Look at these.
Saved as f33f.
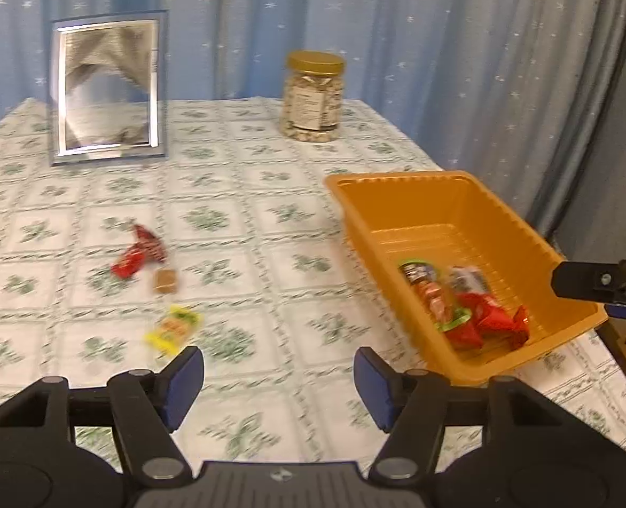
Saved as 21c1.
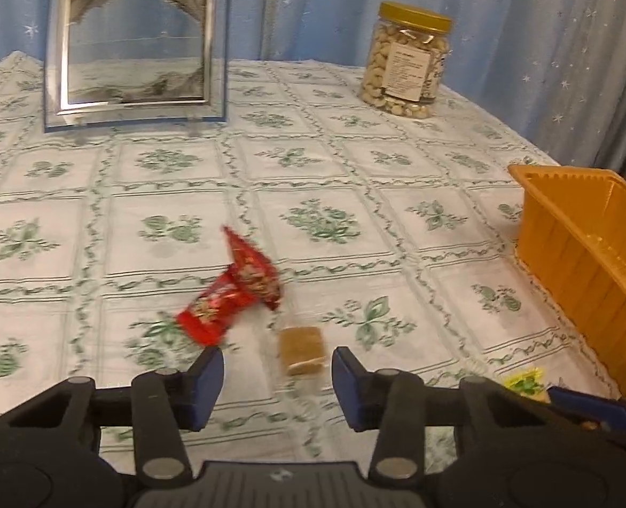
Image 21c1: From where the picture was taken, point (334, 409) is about 170 mm away.
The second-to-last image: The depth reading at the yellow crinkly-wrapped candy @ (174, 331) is 305 mm.
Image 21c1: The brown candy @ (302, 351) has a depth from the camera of 180 mm.
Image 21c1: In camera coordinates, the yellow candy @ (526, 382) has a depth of 175 mm.
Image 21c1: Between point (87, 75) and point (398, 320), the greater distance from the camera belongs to point (87, 75).
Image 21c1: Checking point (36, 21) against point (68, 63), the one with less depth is point (68, 63).
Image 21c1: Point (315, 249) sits 249 mm from the camera.
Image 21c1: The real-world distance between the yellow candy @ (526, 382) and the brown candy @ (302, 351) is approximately 116 mm.
